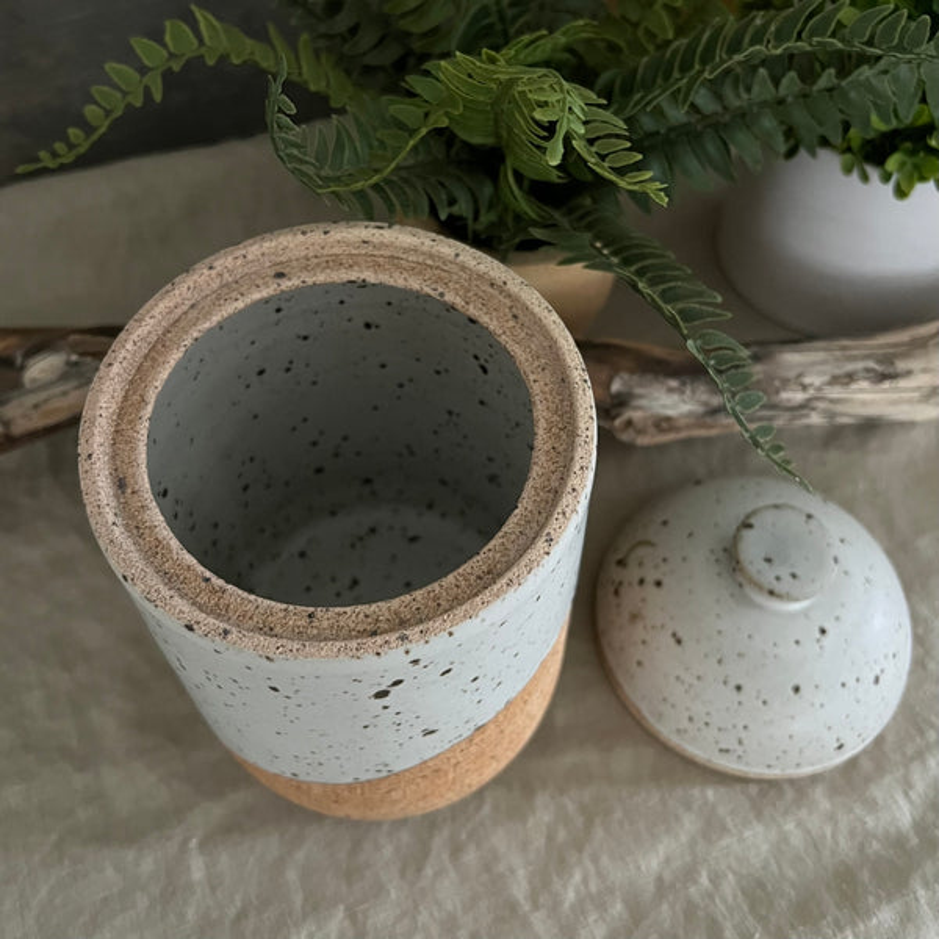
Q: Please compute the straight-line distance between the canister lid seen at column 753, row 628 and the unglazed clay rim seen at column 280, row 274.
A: ~6.7 inches
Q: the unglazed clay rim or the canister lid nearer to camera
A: The unglazed clay rim
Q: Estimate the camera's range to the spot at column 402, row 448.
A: ~19.3 inches
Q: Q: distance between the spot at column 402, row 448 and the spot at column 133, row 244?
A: ~6.5 inches
